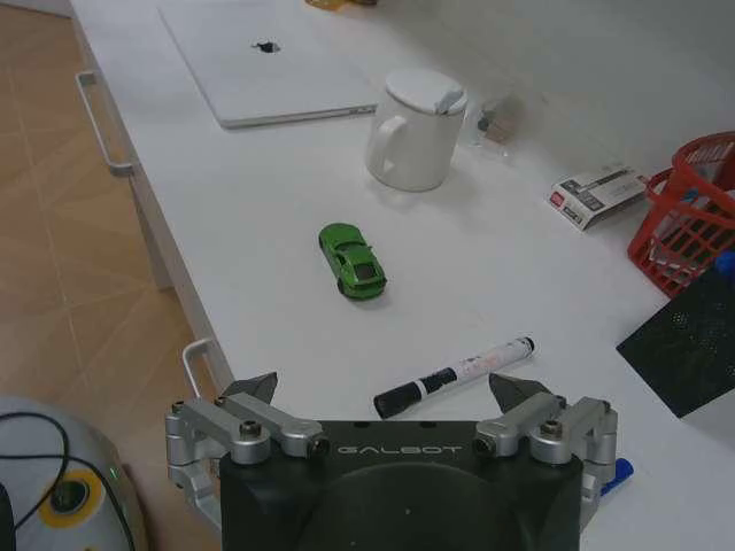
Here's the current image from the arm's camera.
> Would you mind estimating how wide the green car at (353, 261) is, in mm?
38 millimetres
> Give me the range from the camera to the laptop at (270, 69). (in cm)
56.6 centimetres
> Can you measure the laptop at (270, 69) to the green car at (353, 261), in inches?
13.3 inches
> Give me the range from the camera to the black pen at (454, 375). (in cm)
33.3 centimetres
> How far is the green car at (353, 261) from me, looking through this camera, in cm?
36.9 centimetres
